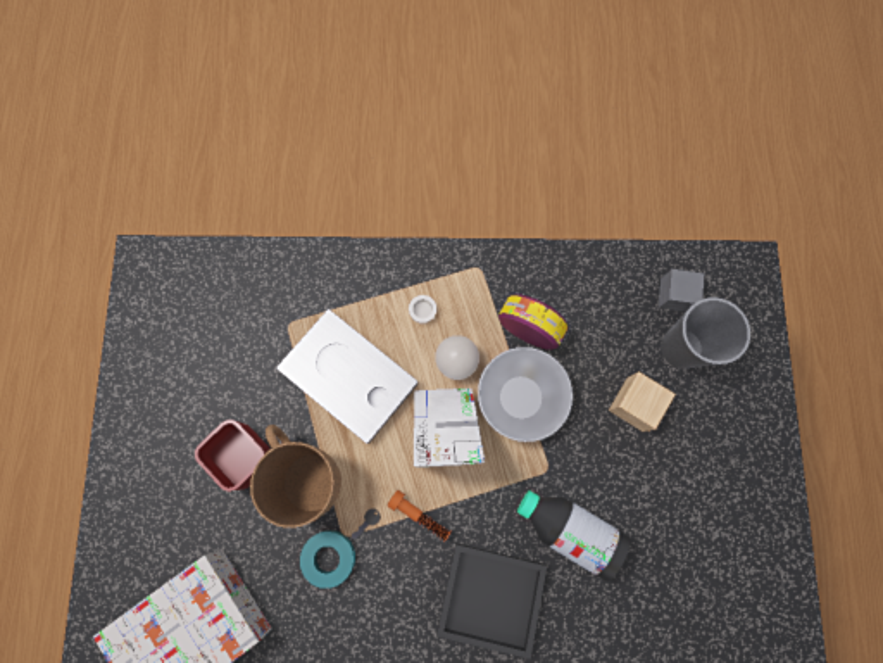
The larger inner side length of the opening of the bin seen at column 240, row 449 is 6.5 centimeters.
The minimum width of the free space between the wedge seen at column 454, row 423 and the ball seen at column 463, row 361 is 1.8 centimeters.
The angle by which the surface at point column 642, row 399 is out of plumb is 90 deg.
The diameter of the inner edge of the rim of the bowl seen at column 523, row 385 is 11.4 centimeters.
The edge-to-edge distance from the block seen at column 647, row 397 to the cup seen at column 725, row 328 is 4.1 centimeters.
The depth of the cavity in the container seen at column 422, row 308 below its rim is 1.4 centimeters.
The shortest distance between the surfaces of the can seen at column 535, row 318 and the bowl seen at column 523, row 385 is 1.0 centimeters.
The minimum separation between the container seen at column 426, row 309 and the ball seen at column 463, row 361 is 3.6 centimeters.
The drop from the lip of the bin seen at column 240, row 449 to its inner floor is 4.5 centimeters.
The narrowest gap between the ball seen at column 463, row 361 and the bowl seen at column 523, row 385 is 1.1 centimeters.
